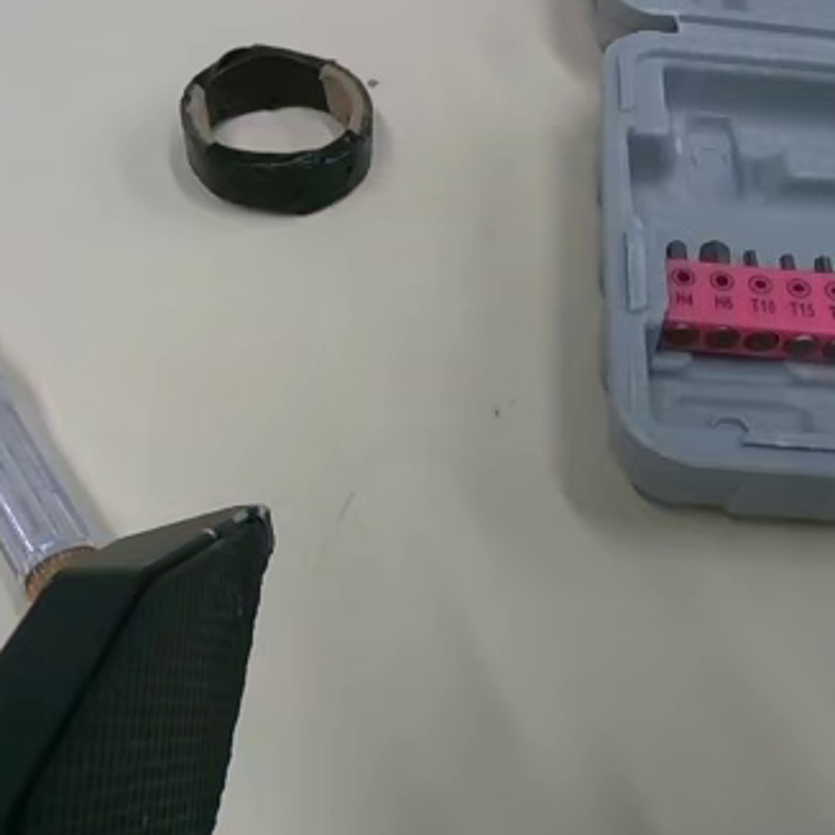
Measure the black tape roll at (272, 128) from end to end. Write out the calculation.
True size ≈ 4.2 cm
Edges: (179, 110), (372, 149)
Apparent size = √((372 − 179)² + (149 − 110)²) = 197 px
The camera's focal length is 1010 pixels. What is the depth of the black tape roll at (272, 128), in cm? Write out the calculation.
Depth = focal length × true size ÷ apparent size = 1010 × 4.2 ÷ 197 = 21.5 cm
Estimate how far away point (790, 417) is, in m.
0.194
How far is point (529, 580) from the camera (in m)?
0.176
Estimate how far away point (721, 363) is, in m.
0.200
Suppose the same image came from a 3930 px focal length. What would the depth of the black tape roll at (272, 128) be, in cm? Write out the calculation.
Depth = focal length × true size ÷ apparent size = 3930 × 4.2 ÷ 197 = 83.8 cm
